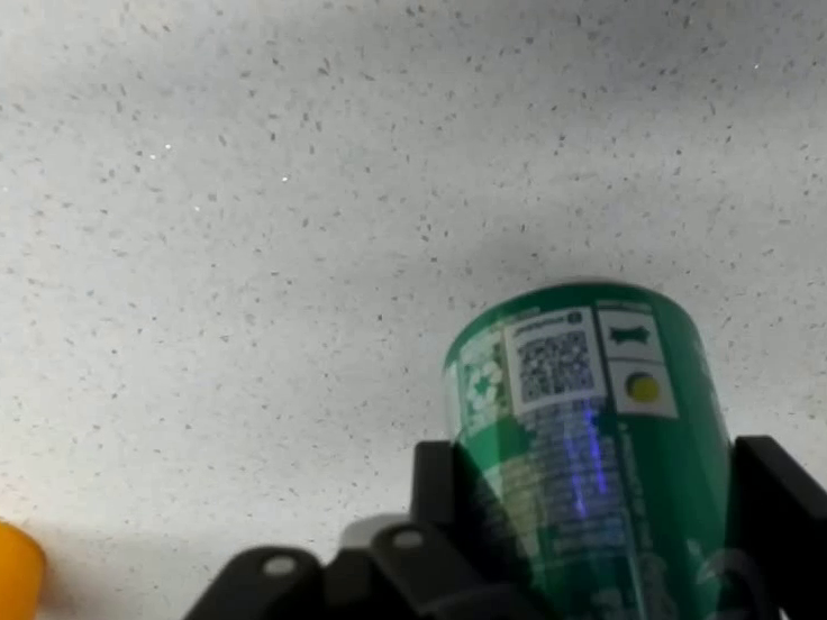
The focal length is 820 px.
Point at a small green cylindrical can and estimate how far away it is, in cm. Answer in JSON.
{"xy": [584, 413], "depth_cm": 14.5}
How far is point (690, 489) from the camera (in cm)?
13.9
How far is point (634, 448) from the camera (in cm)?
14.1
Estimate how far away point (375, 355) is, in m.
0.351
